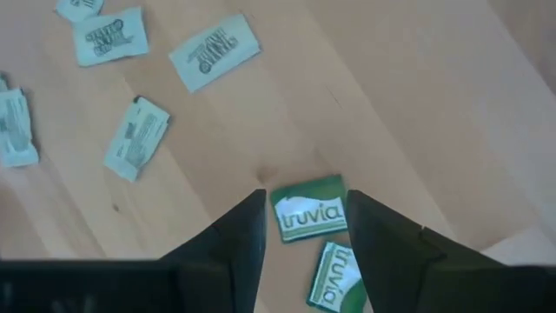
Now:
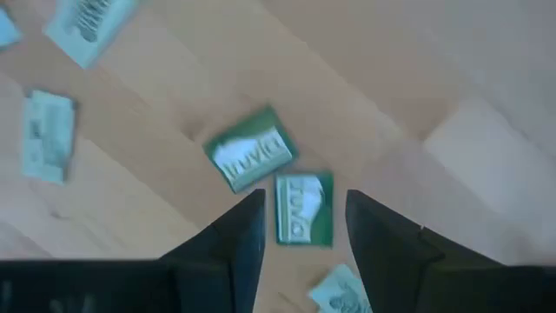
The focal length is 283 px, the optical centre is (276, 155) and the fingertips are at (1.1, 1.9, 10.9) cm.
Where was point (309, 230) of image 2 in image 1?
[341, 301]
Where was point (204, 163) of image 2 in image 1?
[266, 207]
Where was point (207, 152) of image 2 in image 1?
[271, 198]
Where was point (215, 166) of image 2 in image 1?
[274, 213]
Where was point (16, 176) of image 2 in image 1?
[95, 165]
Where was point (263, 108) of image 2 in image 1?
[334, 175]
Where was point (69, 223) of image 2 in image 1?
[123, 217]
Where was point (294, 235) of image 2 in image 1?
[325, 300]
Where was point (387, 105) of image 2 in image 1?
[449, 210]
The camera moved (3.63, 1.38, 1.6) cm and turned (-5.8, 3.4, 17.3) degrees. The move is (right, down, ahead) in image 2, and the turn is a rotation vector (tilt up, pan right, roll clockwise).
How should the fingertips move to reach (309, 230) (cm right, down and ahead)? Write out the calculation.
Match in image 1: (341, 301)
Lens distortion: small
Without the rotation = (341, 301) rotated by (5.8, -3.4, -17.3) degrees = (355, 243)
Shift in x = 355 − 309 = 46 px
Pixels from centre = 355 − 276 = 79 px
Depth = (focal length × move right − pixels from centre × move ahead) ÷ shift = (283 × 3.63 − 79 × 1.6) ÷ 46 = (1027.29 − 126.4) ÷ 46 = 900.89 ÷ 46 = 19.6 cm
Right of the camera = (x − centre x) × depth ÷ focal length = (309 − 276) × 19.6 ÷ 283 = 2.3 cm
Down from the camera = (y − centre y) × depth ÷ focal length = (230 − 155) × 19.6 ÷ 283 = 5.2 cm
From the fingertips = (right, down, depth) − fingertips = (2.3, 5.2, 19.6) − (1.1, 1.9, 10.9) = (1.2, 3.3, 8.7) cm
Between the fingers? no
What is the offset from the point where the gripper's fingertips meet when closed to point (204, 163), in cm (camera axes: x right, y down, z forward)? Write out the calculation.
Match in image 1: (266, 207)
Lens distortion: small
Without the rotation = (266, 207) rotated by (5.8, -3.4, -17.3) degrees = (261, 181)
Shift in x = 261 − 204 = 57 px
Pixels from centre = 261 − 276 = -15 px
Depth = (focal length × move right − pixels from centre × move ahead) ÷ shift = (283 × 3.63 − (-15) × 1.6) ÷ 57 = (1027.29 − (-24)) ÷ 57 = 1051.29 ÷ 57 = 18.4 cm
Right of the camera = (x − centre x) × depth ÷ focal length = (204 − 276) × 18.4 ÷ 283 = -4.7 cm
Down from the camera = (y − centre y) × depth ÷ focal length = (163 − 155) × 18.4 ÷ 283 = 0.5 cm
From the fingertips = (right, down, depth) − fingertips = (-4.7, 0.5, 18.4) − (1.1, 1.9, 10.9) = (-5.8, -1.4, 7.5) cm
Between the fingers? no
